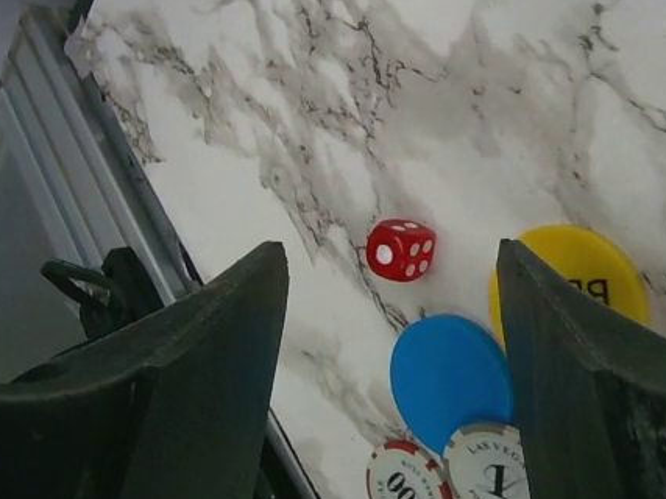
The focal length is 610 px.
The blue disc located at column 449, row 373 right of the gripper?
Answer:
yes
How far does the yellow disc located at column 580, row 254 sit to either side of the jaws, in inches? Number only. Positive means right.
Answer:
2.1
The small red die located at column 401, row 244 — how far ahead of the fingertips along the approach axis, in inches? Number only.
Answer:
1.3
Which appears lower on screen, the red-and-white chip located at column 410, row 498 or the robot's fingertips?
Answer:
the red-and-white chip located at column 410, row 498
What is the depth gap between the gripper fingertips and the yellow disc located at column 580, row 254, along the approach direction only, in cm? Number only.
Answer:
1.6
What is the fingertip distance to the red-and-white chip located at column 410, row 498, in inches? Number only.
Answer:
5.1
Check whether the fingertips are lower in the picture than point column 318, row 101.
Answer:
yes
